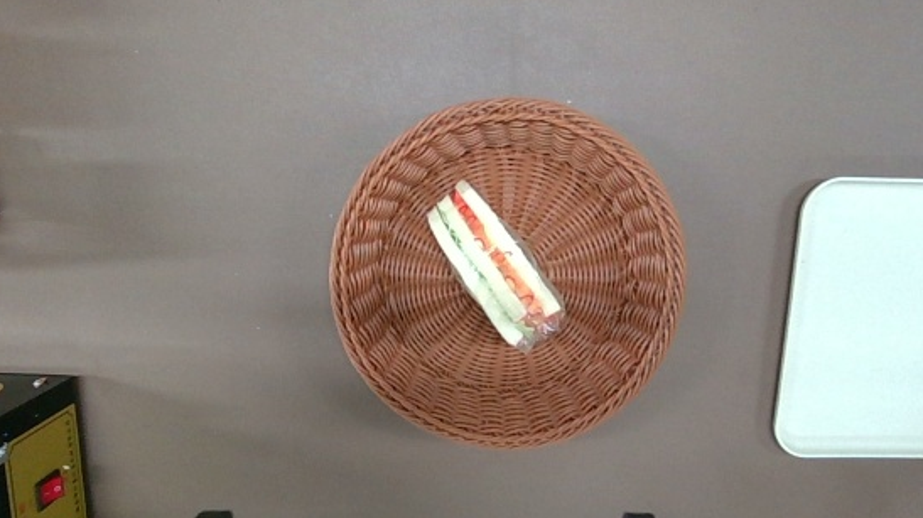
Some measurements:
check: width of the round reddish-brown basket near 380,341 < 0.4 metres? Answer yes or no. yes
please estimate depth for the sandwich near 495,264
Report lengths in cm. Around 49.1 centimetres.
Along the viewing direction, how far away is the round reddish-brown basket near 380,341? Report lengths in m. Close to 0.570 metres.
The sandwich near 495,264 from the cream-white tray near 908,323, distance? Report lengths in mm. Approximately 408 millimetres.
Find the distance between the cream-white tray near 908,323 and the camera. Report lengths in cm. 60.7 centimetres or so.
